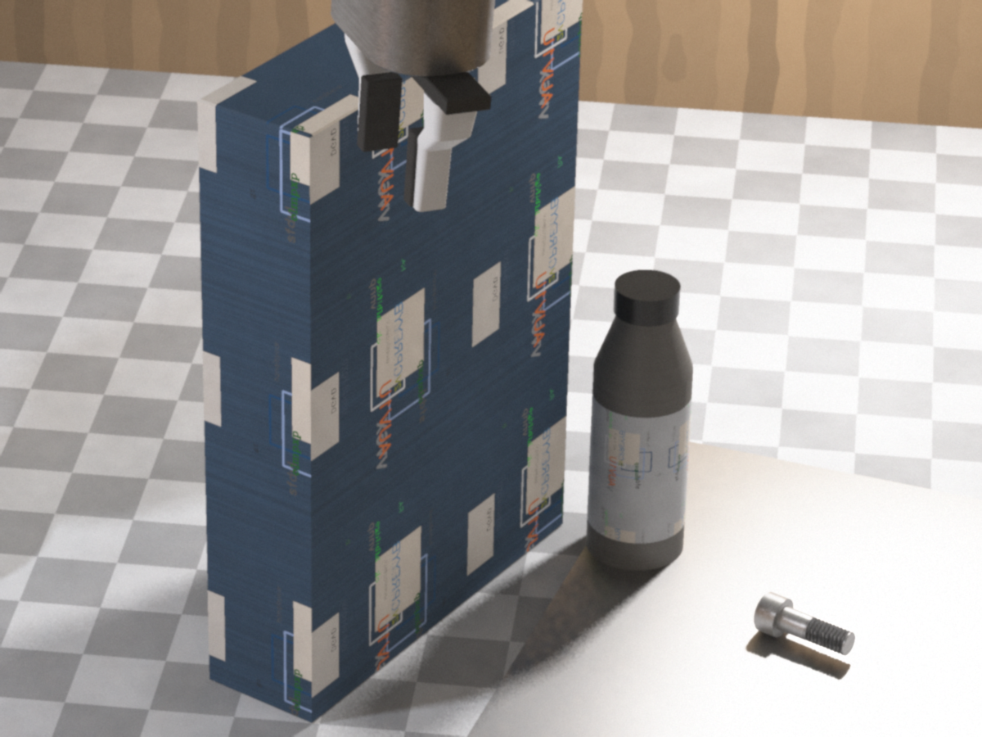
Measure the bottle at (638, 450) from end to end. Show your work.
True span ≈ 14.4 cm
Edge pixels: (633, 570), (648, 270)
Span in pixels = √((648 − 633)² + (570 − 270)²) = 300 px
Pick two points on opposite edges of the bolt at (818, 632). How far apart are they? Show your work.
True span ≈ 4.7 cm
Edge pixels: (756, 607), (853, 646)
Span in pixels = √((853 − 756)² + (646 − 607)²) = 105 px
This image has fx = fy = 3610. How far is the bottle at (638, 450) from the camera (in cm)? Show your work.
Distance from the camera = focal length × true span ÷ span in pixels = 3610 × 14.4 ÷ 300 = 173.3 cm
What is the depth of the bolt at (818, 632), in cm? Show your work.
Distance from the camera = focal length × true span ÷ span in pixels = 3610 × 4.7 ÷ 105 = 161.6 cm
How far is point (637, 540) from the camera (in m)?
1.663
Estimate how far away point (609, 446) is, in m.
1.645
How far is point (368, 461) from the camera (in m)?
1.536
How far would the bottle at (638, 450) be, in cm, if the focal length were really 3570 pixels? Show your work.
Distance from the camera = focal length × true span ÷ span in pixels = 3570 × 14.4 ÷ 300 = 171.4 cm
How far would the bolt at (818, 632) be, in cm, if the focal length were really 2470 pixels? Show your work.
Distance from the camera = focal length × true span ÷ span in pixels = 2470 × 4.7 ÷ 105 = 110.6 cm
